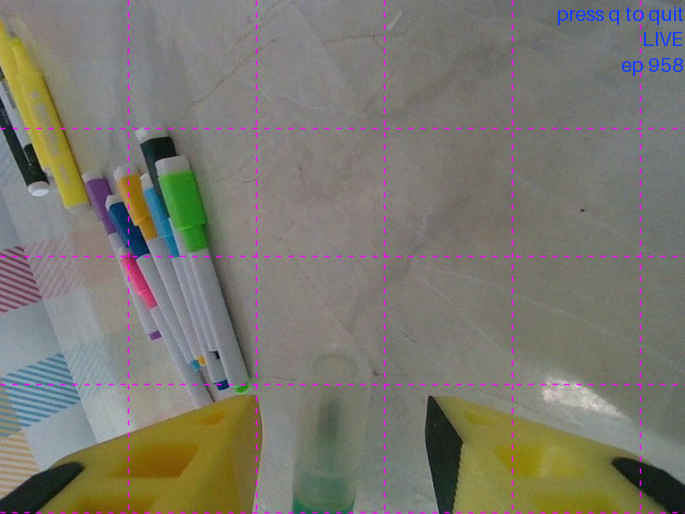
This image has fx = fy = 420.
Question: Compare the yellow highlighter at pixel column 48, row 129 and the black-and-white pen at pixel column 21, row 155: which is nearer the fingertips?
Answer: the yellow highlighter

